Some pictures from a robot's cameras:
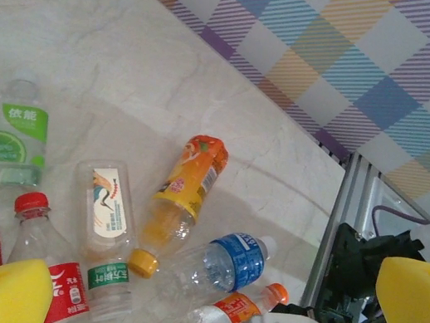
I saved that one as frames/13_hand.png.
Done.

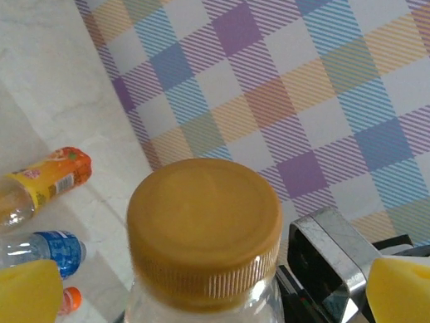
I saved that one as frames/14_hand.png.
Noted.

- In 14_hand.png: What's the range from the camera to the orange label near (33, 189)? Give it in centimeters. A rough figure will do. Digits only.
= 39
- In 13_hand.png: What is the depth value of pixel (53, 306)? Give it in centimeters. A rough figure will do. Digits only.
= 27
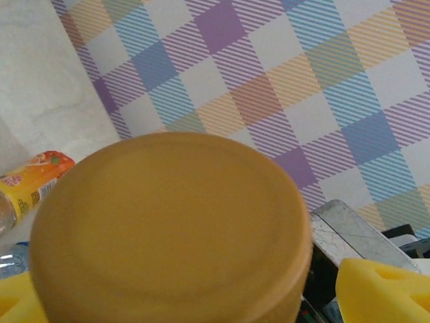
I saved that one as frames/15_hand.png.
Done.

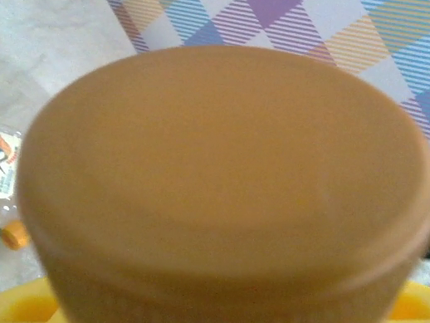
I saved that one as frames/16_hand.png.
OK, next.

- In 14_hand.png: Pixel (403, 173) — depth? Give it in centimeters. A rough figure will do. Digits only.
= 67
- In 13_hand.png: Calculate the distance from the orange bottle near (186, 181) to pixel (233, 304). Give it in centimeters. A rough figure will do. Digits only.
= 15
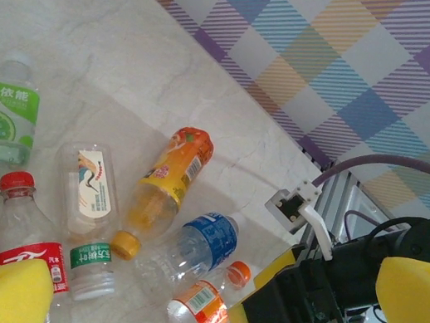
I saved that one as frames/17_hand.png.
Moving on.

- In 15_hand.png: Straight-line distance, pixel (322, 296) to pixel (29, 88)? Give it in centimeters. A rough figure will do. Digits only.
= 56
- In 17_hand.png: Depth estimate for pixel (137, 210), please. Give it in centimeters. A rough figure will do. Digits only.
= 41
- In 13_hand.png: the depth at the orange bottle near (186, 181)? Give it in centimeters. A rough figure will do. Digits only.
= 40
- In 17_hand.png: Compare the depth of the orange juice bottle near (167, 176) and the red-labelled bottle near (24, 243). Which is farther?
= orange juice bottle
